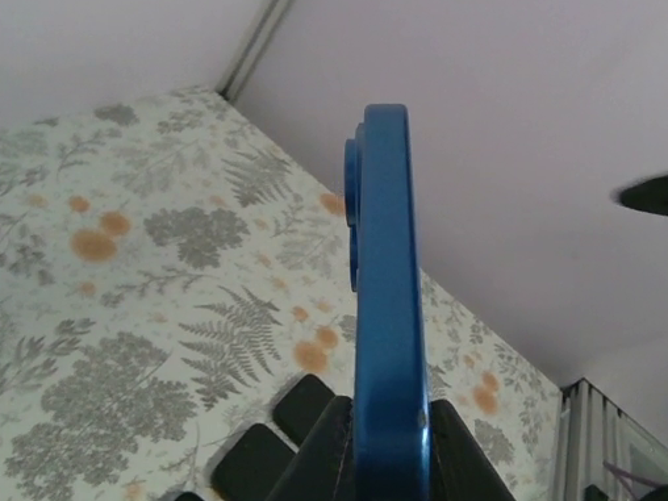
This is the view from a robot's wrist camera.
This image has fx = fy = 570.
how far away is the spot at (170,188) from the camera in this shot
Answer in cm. Close to 67.0cm.
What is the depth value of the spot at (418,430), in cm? The camera is 5.9cm from the spot at (418,430).
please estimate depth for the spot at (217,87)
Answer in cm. About 90.8cm from the camera.
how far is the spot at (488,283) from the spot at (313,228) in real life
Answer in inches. My estimate is 11.8in.
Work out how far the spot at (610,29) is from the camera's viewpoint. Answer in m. Roughly 0.679m.
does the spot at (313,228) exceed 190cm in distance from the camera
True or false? false
